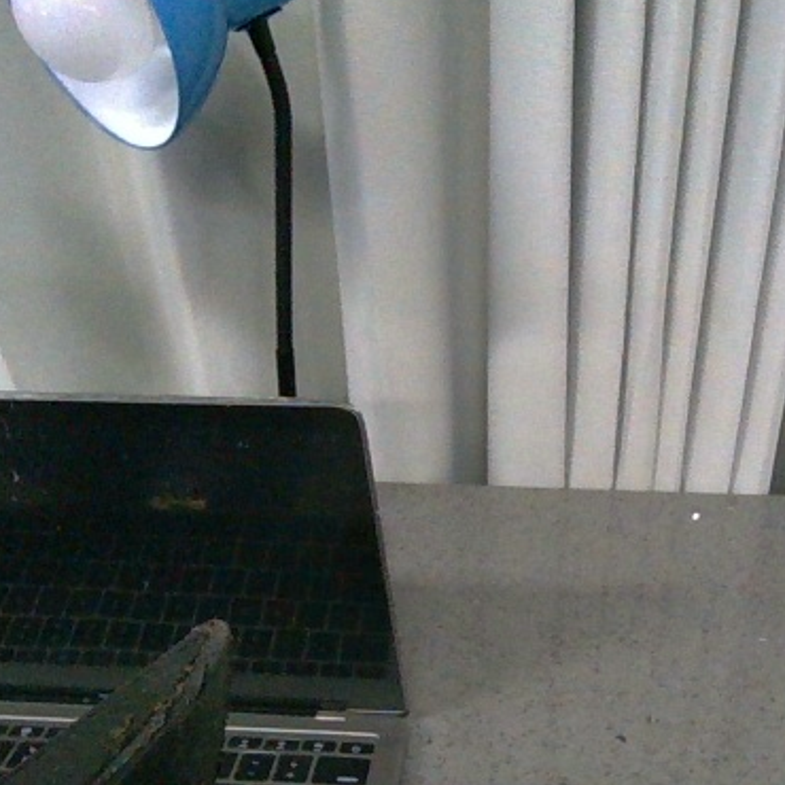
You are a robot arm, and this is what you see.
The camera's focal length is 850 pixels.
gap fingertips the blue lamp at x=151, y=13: 35.8 cm
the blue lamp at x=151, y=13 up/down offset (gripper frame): up 5.5 cm
